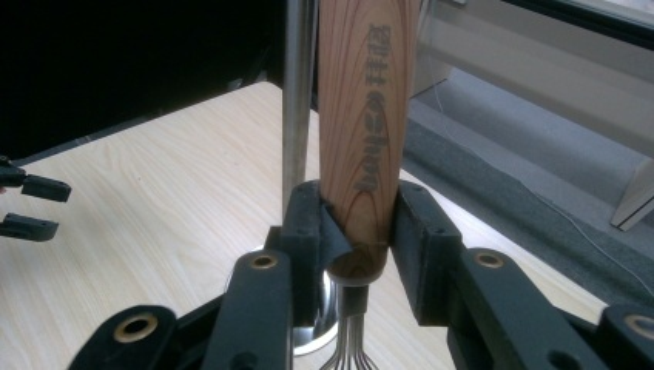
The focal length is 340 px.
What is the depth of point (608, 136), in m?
1.32
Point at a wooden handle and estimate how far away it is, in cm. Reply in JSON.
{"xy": [366, 39], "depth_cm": 8.0}
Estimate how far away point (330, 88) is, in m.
0.09
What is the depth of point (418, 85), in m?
2.03
